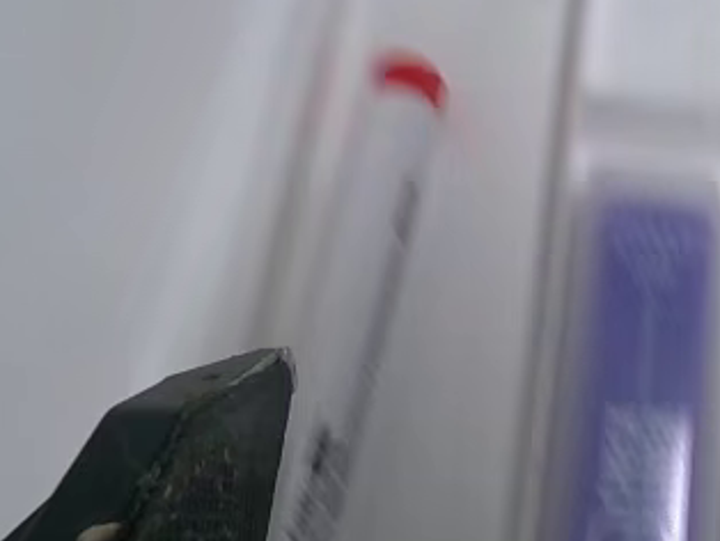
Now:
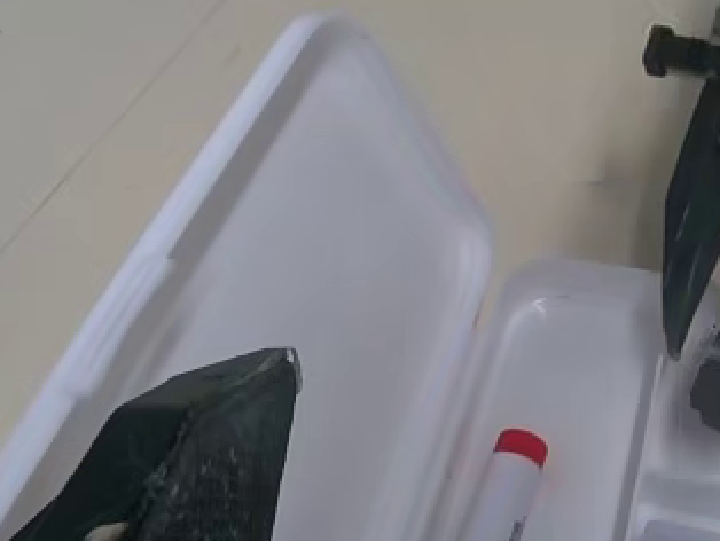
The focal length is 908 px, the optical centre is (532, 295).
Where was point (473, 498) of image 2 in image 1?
[347, 159]
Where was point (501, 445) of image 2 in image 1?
[378, 77]
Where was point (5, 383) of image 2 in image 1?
out of view
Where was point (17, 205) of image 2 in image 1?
out of view
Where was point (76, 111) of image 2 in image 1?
out of view
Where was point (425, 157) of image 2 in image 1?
out of view
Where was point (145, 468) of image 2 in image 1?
on the gripper
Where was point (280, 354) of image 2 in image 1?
on the gripper
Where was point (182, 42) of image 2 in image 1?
out of view
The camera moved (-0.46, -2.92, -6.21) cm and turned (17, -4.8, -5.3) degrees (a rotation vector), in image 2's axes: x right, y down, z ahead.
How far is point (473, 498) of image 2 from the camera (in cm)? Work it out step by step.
In image 1: (347, 159)
Lens distortion: small
Corrected for the turn = (347, 159) rotated by (-17, 4.8, 5.3) degrees = (427, 417)
Disparity in y = 417 - 498 = -81 px
Pixels from centre = 417 - 295 = 122 px
Depth = (focal length * move down - pixels from centre * move ahead) / disparity = (908 * (-2.92) - 122 * (-6.21)) / (-81) = (-2651.36 - (-757.62)) / (-81) = -1893.74 / (-81) = 23.4 cm
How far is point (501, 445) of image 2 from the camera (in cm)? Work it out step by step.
In image 1: (378, 77)
Lens distortion: small
Corrected for the turn = (378, 77) rotated by (-17, 4.8, 5.3) degrees = (467, 342)
Disparity in y = 342 - 445 = -103 px
Pixels from centre = 342 - 295 = 47 px
Depth = (focal length * move down - pixels from centre * move ahead) / disparity = (908 * (-2.92) - 47 * (-6.21)) / (-103) = (-2651.36 - (-291.87)) / (-103) = -2359.49 / (-103) = 22.9 cm
